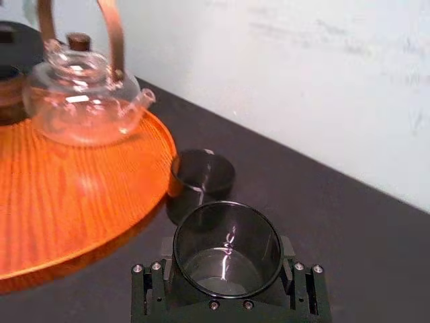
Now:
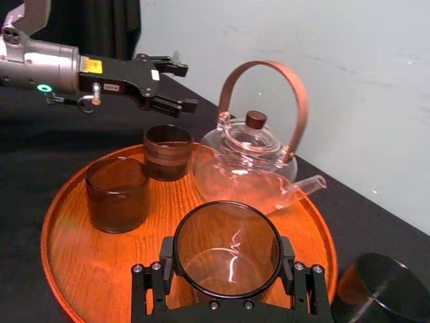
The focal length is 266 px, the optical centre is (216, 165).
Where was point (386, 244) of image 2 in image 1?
[235, 152]
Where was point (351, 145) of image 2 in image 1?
[209, 71]
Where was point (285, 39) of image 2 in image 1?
out of view
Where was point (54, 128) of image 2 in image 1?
out of view
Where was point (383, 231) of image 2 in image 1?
[236, 142]
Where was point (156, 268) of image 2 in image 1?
on the gripper
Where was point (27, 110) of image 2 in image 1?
out of view
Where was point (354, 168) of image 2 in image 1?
[215, 93]
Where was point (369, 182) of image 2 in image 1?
[229, 103]
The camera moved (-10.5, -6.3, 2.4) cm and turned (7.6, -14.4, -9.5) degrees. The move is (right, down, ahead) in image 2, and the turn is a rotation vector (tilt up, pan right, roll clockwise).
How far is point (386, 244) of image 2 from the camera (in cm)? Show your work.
In image 1: (235, 152)
Lens distortion: small
Corrected for the turn = (235, 152) rotated by (-7.6, 14.4, 9.5) degrees = (304, 197)
Parallax in x = 304 - 386 = -82 px
Pixels from centre = 304 - 216 = 88 px
Depth = (focal length × move right - pixels from centre × move ahead) / parallax = (266 × (-10.5) - 88 × 2.4) / (-82) = (-2793 - 211.2) / (-82) = -3004.2 / (-82) = 36.6 cm
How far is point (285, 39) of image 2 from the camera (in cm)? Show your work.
In image 1: out of view, so can't triangulate
Estimated depth ≈ 51.6 cm
